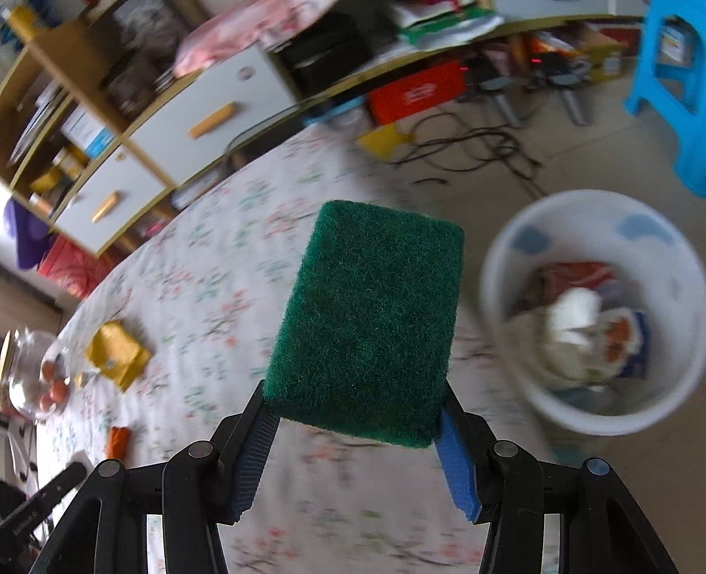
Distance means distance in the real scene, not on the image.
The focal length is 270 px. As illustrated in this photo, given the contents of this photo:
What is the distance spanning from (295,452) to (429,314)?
0.497ft

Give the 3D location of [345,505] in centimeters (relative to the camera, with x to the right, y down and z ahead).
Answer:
(-0.5, 13.5, 16.4)

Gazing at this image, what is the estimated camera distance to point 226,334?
0.864 feet

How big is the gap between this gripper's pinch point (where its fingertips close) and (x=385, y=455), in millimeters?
78

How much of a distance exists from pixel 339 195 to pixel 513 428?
24.0 cm

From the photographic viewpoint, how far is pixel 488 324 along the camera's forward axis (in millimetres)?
188

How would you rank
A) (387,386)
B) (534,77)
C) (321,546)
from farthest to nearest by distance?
1. (534,77)
2. (321,546)
3. (387,386)

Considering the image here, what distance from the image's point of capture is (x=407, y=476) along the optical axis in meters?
0.162

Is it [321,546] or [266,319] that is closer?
[321,546]

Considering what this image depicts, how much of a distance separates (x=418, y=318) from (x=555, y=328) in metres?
0.145

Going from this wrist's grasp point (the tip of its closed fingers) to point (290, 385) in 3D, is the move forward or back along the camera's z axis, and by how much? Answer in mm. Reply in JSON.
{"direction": "back", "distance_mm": 34}

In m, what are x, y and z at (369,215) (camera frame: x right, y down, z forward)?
(0.006, -0.031, 0.111)

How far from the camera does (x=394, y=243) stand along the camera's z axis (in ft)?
0.356

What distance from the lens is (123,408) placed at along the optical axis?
0.284 metres

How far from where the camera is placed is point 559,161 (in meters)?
0.519

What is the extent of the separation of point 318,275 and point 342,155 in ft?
0.820

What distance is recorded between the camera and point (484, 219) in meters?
0.538

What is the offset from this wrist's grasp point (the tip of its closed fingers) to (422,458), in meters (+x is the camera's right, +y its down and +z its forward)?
(0.042, 0.062, 0.034)

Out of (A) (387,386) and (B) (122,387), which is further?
(B) (122,387)

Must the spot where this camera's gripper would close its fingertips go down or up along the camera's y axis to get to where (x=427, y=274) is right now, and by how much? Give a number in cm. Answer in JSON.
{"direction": "up", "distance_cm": 4.5}

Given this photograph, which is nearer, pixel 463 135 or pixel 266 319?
pixel 266 319

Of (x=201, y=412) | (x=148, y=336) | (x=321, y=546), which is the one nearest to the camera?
(x=321, y=546)

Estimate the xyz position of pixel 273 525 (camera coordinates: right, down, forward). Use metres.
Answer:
(-0.058, 0.166, 0.170)

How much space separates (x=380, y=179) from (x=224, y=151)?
1.938 feet

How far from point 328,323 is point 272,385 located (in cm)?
2.8

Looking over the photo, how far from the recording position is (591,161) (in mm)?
486

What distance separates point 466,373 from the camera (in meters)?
0.168
